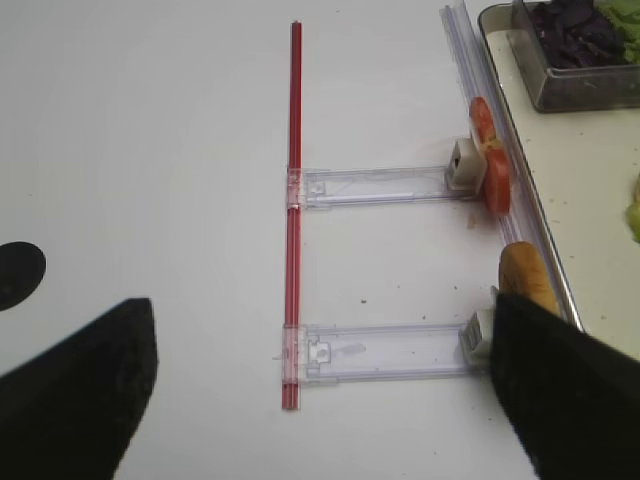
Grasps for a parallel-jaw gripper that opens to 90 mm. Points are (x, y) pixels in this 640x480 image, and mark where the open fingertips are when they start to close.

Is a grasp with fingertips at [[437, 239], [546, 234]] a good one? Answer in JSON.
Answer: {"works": false, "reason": "misses"}

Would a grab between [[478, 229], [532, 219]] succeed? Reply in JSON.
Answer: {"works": false, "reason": "slips"}

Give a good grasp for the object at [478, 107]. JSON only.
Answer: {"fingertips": [[426, 143], [527, 177]]}

